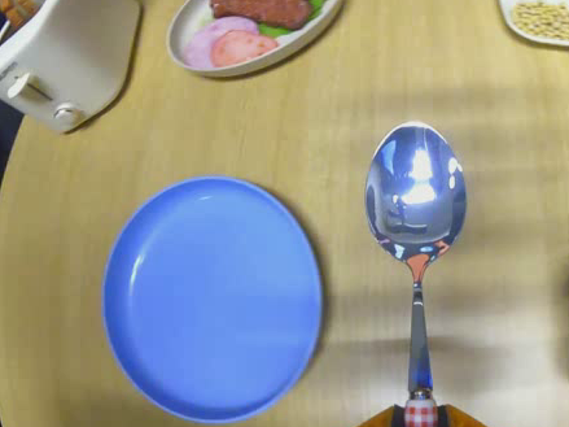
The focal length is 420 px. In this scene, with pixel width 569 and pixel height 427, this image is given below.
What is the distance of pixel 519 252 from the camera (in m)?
0.257

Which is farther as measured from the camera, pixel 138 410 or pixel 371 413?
pixel 138 410

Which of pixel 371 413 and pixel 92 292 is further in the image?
pixel 92 292

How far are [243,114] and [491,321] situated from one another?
293 millimetres

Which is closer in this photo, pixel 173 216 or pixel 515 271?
pixel 515 271

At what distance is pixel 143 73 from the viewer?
47.9cm

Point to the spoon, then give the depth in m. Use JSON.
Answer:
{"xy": [415, 191], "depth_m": 0.159}

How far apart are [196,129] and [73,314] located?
0.254 meters

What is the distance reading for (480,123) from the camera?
296 millimetres

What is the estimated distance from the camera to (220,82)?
1.368 ft

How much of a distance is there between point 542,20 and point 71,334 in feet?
1.895

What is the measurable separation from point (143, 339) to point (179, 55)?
324mm

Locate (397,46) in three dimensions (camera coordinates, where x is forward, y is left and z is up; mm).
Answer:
(350, -91, 176)

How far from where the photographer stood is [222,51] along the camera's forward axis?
41.1 centimetres

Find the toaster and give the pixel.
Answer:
[62, 48]

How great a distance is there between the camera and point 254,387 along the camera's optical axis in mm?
292

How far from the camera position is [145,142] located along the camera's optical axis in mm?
431

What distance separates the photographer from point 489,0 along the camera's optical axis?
0.330 meters

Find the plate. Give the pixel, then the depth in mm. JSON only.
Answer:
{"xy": [213, 297], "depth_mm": 334}

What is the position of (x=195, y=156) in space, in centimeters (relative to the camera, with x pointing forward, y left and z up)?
(39.6, 8.7, 6.1)
